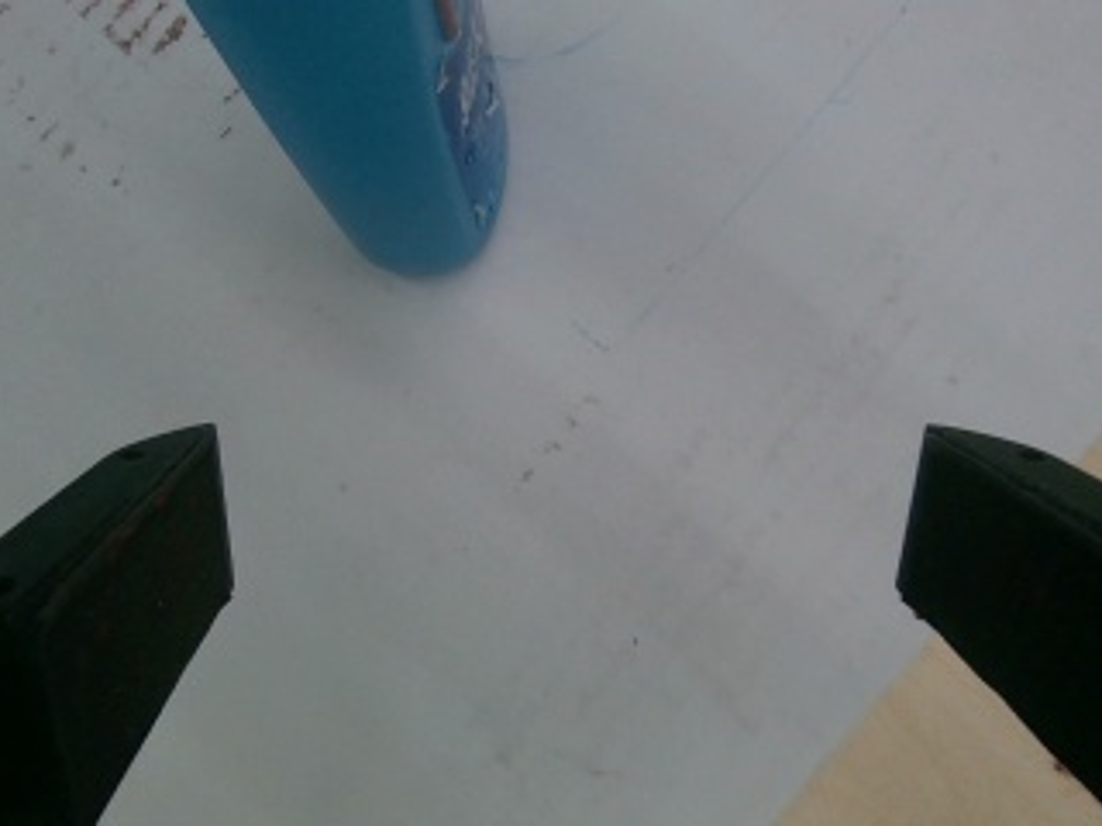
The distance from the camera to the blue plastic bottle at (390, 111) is 0.152 m.
